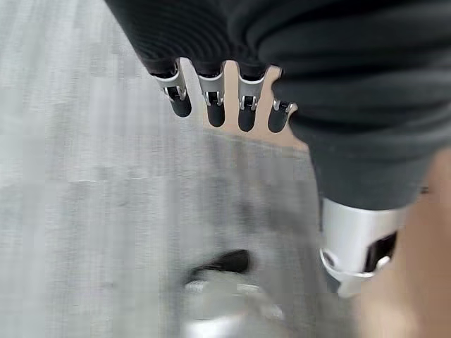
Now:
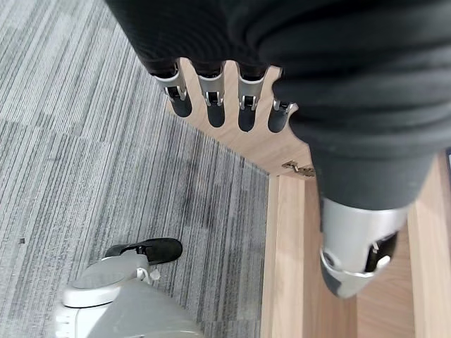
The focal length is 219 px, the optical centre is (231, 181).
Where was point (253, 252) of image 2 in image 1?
hidden
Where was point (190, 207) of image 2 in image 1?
[251, 214]
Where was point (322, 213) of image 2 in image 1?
on the gripper
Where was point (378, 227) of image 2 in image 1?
on the gripper
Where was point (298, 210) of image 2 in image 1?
hidden
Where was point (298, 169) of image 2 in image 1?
hidden
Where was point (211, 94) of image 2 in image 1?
on the gripper
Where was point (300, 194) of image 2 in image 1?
hidden
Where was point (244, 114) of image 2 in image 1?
on the gripper
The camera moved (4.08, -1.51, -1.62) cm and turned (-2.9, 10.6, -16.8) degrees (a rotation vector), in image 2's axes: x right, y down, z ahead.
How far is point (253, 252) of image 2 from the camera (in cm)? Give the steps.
In image 1: hidden, so can't triangulate
Estimated depth ~ 70.6 cm
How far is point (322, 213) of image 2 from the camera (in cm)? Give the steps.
In image 1: it moves with the camera, so can't triangulate
Estimated depth ~ 8.0 cm
